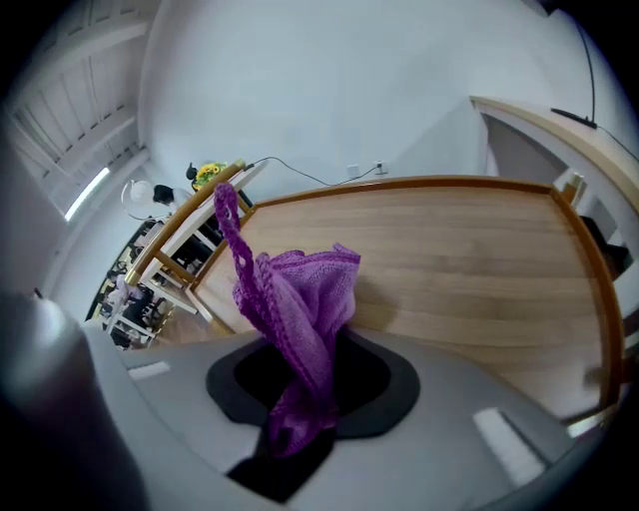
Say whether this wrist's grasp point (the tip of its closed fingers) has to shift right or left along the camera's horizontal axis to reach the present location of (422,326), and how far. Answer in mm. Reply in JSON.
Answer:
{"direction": "right", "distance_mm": 86}

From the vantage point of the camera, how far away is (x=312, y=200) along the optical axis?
288 millimetres

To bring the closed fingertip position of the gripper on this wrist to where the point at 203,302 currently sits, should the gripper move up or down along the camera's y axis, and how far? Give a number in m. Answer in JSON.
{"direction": "down", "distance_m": 0.043}

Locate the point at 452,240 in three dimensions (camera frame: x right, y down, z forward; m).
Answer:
(0.135, -0.010, 0.123)

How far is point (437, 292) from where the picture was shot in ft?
0.34

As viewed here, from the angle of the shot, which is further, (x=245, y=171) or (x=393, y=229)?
(x=245, y=171)

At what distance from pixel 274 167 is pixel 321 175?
471 mm

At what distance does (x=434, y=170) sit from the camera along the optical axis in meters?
0.69

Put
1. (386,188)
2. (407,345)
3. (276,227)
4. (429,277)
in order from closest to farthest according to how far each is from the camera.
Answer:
(407,345)
(429,277)
(386,188)
(276,227)

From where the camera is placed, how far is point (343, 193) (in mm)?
254

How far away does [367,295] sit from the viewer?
131 millimetres

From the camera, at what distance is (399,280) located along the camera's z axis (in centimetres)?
12.6

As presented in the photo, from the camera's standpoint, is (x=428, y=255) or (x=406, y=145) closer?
(x=428, y=255)

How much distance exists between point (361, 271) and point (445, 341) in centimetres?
9.6

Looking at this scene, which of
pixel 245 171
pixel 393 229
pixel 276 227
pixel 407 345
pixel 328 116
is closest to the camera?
pixel 407 345

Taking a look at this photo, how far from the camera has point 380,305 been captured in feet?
0.40

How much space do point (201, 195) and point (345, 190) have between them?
0.31 m

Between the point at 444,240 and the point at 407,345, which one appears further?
the point at 444,240

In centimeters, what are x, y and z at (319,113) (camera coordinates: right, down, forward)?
(-0.9, -83.5, 72.9)

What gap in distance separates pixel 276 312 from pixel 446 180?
25.3 cm

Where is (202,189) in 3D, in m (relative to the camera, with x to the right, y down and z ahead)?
(-0.271, -0.139, 0.277)

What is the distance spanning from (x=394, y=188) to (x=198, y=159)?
7.963 feet

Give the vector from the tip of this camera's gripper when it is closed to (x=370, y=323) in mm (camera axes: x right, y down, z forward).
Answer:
(49, 9, 8)

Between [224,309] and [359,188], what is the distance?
11.30 inches

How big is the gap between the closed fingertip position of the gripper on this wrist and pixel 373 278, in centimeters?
7.1

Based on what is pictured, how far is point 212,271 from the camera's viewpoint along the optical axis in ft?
0.90

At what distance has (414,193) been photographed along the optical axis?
0.18 m
